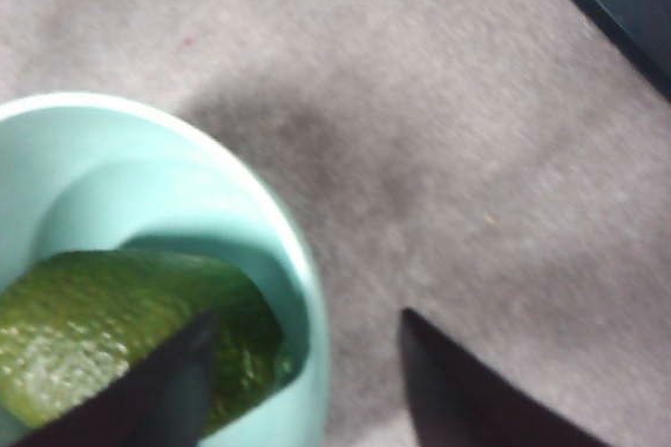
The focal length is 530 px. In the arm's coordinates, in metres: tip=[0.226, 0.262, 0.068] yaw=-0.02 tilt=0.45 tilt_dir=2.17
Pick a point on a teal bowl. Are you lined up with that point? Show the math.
Teal bowl: at (46, 175)
Spot straight below the gripper: (344, 294)
Error right in the image ≈ -0.075 m
Error up in the image ≈ 0.036 m
Image right, in the arm's axes = (cos(yaw), sin(yaw)) = (cos(-0.02), sin(-0.02)) = (1.000, -0.020)
Image up, in the arm's axes = (-sin(yaw), cos(yaw)) = (0.020, 1.000)
Move = error right · image right + error up · image up = -0.075 · (1.000, -0.020) + 0.036 · (0.020, 1.000) = (-0.074, 0.037) m
Goal = tip + move = (0.226, 0.262) + (-0.074, 0.037) = (0.152, 0.299) m
Length of the move = √((-0.074)² + 0.037²) = 0.083 m
Lined up (within 0.02 m)? 0.083 ≥ 0.02, so no
